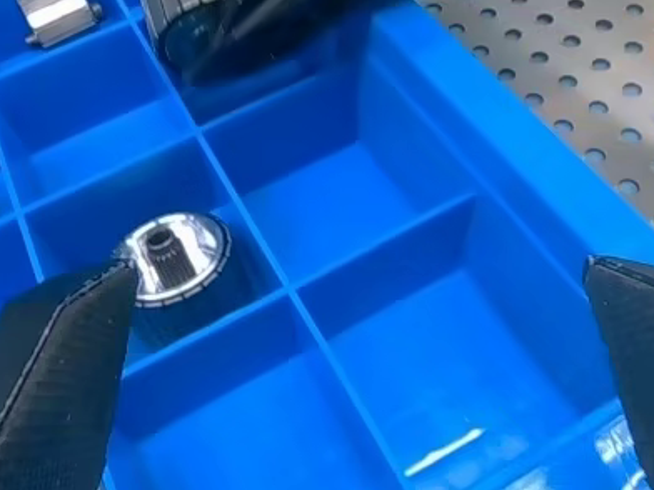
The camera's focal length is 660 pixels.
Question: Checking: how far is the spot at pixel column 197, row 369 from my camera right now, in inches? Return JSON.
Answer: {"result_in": 6.2}

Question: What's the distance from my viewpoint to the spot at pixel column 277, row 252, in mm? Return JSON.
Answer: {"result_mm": 193}

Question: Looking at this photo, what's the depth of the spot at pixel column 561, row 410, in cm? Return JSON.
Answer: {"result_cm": 16.5}

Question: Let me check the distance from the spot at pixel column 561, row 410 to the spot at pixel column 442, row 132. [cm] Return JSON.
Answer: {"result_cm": 7.4}

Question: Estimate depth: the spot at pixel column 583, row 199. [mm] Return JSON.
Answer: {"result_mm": 138}

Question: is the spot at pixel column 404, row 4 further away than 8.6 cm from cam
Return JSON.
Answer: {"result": true}

